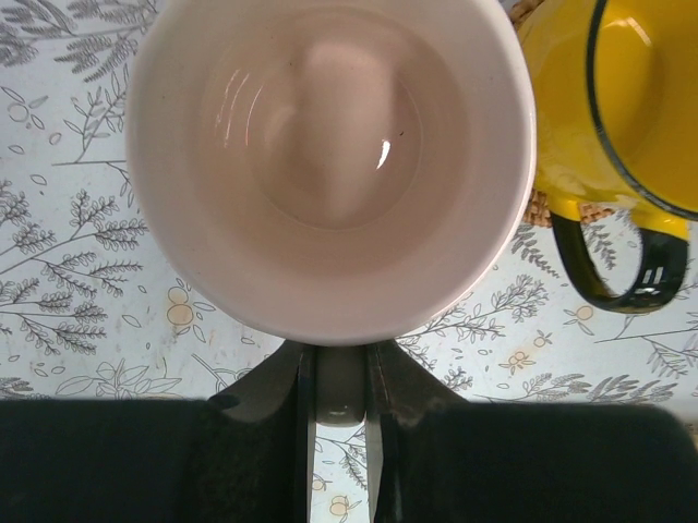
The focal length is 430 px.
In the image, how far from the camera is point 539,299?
217mm

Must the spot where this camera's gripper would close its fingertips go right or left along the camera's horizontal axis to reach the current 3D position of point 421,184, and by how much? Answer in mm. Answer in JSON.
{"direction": "right", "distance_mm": 24}

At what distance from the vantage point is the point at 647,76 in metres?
0.180

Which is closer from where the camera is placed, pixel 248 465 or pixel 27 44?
pixel 248 465

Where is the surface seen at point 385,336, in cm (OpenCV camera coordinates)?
(0.8, 1.5, 9.4)

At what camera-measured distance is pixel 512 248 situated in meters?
0.210

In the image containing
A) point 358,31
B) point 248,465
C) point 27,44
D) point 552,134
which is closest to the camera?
point 248,465

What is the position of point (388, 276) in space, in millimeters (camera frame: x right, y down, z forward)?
(9, 2, 104)

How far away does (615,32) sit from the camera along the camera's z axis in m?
0.176

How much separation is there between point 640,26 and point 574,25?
0.315ft

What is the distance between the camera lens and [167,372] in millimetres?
215

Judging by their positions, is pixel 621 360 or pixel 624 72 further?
pixel 621 360

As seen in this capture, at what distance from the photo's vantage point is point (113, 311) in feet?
0.677

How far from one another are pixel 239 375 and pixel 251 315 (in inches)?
5.43

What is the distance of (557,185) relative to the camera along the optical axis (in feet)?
0.509

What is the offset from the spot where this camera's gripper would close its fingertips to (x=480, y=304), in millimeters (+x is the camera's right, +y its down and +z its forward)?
(69, 0, 66)

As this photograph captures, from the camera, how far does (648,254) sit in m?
0.126

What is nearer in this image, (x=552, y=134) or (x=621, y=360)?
(x=552, y=134)

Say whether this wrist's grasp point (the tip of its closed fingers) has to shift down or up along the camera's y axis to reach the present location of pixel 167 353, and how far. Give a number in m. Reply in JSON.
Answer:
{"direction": "down", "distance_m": 0.025}

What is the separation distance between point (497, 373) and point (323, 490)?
0.383ft

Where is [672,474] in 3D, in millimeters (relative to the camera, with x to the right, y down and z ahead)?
(23, 15, 30)

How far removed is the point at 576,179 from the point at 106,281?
8.09 inches

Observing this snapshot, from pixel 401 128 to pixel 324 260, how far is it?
4.6cm

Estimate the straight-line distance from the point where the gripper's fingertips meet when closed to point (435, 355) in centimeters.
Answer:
9.0

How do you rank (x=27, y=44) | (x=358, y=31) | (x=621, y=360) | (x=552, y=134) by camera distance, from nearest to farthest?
(x=358, y=31)
(x=552, y=134)
(x=27, y=44)
(x=621, y=360)

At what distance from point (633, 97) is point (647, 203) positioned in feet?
0.323

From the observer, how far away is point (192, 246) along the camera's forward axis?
94 millimetres
